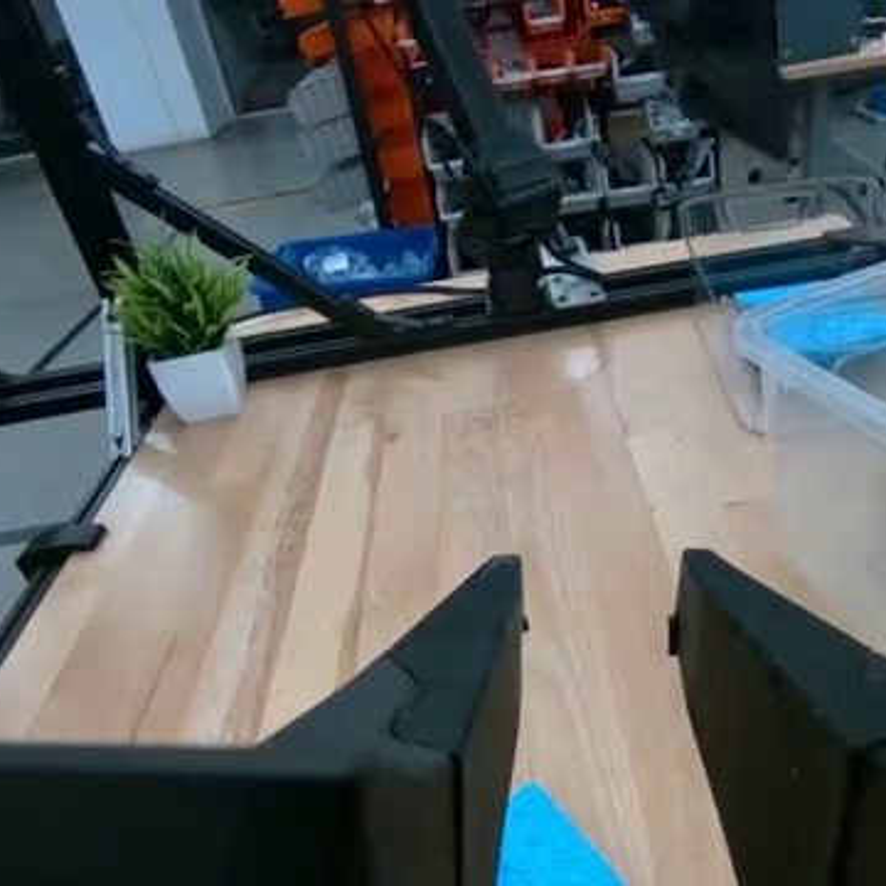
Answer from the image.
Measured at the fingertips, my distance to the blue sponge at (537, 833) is 26 cm.
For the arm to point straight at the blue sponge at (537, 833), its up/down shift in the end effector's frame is 21 cm down.
